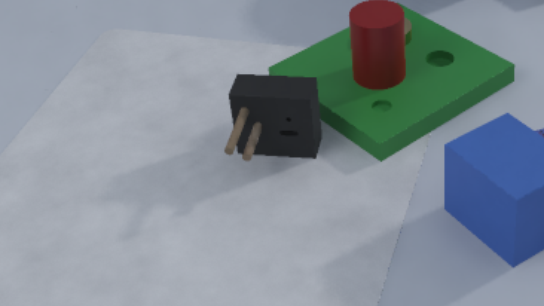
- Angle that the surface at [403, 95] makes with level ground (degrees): 0°
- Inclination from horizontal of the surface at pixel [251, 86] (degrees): 0°
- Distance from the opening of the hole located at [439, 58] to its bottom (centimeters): 0.9 cm
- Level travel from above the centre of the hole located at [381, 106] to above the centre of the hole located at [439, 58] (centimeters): 9.4 cm
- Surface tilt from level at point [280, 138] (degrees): 87°
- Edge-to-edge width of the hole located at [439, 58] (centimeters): 2.8 cm
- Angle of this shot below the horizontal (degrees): 39°
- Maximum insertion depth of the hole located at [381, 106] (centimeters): 0.5 cm
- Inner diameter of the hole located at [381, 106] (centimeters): 1.9 cm
